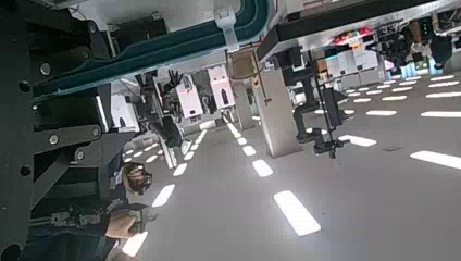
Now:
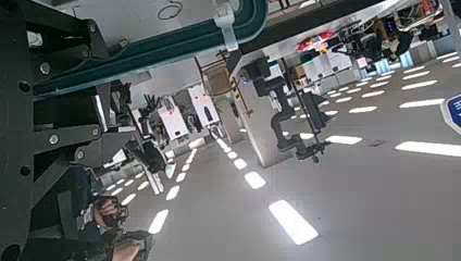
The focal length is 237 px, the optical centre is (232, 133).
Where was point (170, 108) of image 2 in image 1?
[188, 86]
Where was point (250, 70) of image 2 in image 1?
[280, 58]
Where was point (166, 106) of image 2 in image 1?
[185, 83]
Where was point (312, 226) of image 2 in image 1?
[316, 220]
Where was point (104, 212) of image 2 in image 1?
[132, 177]
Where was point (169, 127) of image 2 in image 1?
[184, 105]
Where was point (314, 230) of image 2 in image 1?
[317, 223]
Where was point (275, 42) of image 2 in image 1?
[313, 33]
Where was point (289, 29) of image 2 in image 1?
[330, 21]
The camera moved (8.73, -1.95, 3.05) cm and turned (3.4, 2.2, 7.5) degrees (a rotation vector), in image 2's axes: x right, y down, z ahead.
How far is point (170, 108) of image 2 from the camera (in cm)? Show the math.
In image 1: (188, 86)
Lens distortion: small
With the camera's turn undone = (188, 86) rotated by (-3.4, -2.2, -7.5) degrees = (174, 107)
Disparity in x = 174 - 170 = 4 px, too small to triangulate
Depth ~ 618.7 cm
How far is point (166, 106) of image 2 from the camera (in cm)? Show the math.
In image 1: (185, 83)
Lens distortion: small
With the camera's turn undone = (185, 83) rotated by (-3.4, -2.2, -7.5) degrees = (171, 104)
Disparity in x = 171 - 166 = 5 px, too small to triangulate
Depth ~ 616.5 cm
